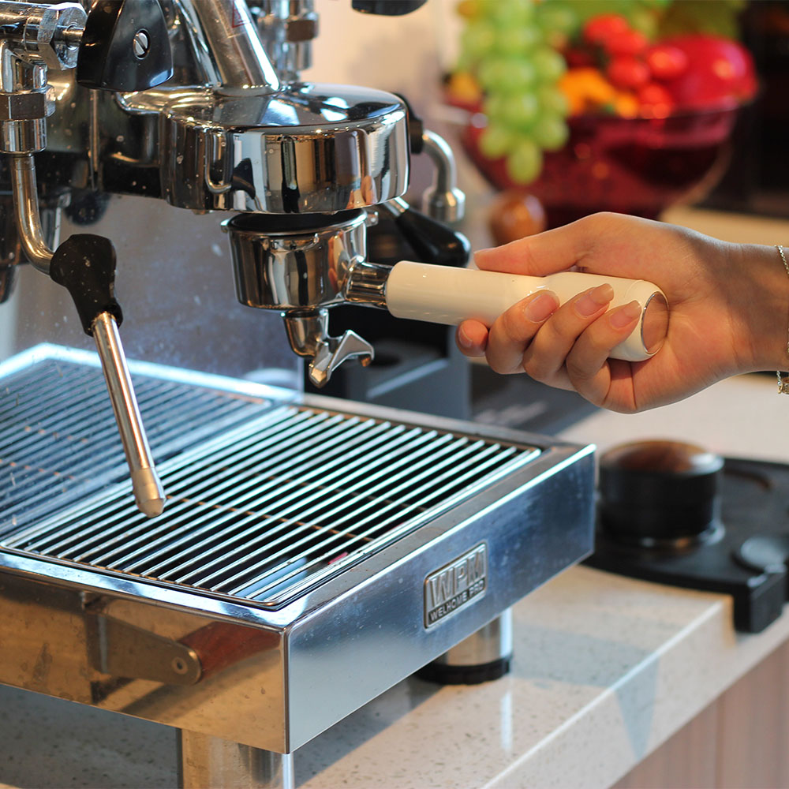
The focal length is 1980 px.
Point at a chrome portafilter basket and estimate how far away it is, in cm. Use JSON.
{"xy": [302, 277], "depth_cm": 95.3}
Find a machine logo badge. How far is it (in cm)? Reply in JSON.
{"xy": [455, 585], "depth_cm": 99.0}
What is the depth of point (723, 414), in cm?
157.6
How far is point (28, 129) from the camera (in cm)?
92.3
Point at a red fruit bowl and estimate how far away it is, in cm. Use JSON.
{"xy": [621, 162], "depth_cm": 163.6}
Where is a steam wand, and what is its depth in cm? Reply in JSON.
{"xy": [97, 322], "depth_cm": 88.7}
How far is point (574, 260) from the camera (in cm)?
102.8
